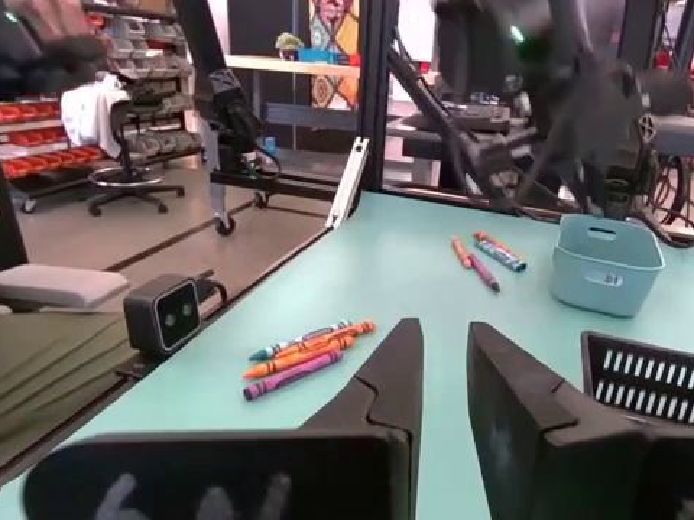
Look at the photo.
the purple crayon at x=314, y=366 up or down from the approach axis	down
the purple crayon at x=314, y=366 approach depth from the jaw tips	0.200 meters
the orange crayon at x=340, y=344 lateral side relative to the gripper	left
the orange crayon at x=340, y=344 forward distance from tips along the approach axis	0.232 meters
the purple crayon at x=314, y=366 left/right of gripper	left
